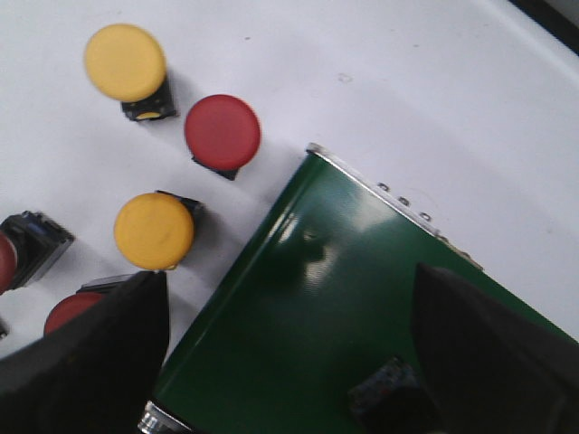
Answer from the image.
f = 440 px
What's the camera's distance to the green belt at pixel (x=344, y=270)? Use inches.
9.1 in.

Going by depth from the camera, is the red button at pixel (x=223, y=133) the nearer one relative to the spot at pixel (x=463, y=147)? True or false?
True.

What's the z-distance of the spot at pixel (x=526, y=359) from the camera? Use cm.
7.2 cm.

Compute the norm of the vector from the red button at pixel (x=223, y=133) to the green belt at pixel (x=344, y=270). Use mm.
94 mm.

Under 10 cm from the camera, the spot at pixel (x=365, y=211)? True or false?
False.

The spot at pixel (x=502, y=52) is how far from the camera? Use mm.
318 mm.

